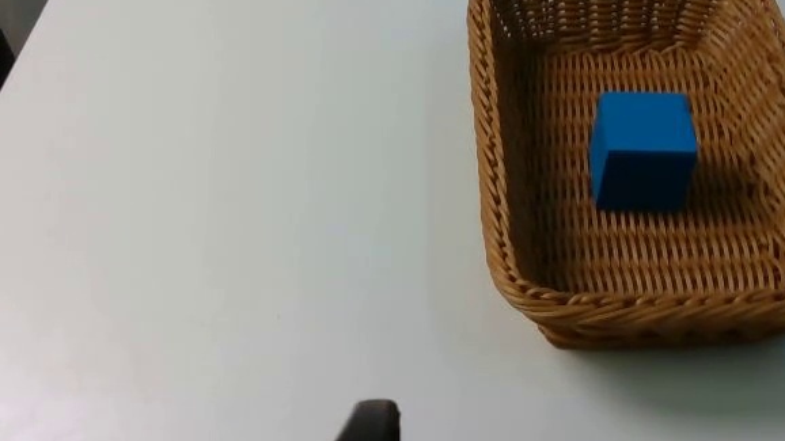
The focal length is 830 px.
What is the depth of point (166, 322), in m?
0.47
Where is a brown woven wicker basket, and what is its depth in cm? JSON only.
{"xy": [765, 253], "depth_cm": 47.9}
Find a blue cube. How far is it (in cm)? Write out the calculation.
Location: (644, 141)
Edge pixels: (643, 92), (643, 211)
Apparent size = 211 - 92 = 119 px
Real size ≈ 7.0 cm
Depth = focal length · real size / apparent size = 830 · 7.0 / 119 = 48.8 cm
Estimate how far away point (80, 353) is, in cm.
46.0
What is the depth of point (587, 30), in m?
0.60
